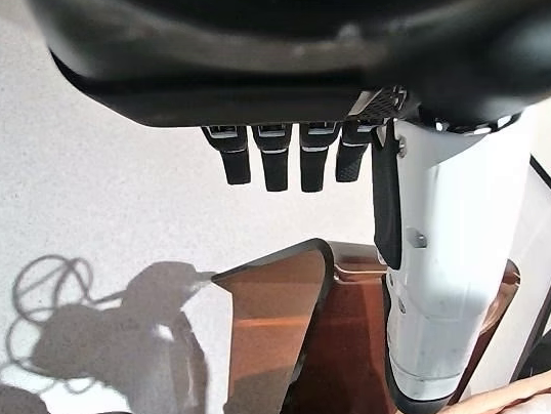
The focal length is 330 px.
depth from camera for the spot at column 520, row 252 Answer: ~42.7 inches
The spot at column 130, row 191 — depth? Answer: ~22.3 inches
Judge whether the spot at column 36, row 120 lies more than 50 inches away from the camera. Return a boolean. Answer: false
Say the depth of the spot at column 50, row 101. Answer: ~22.7 inches
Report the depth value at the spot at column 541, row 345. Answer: ~17.3 inches
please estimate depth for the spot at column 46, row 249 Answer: ~18.8 inches
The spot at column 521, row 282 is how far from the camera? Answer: ~39.9 inches
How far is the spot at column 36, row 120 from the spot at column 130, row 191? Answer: ~7.3 inches
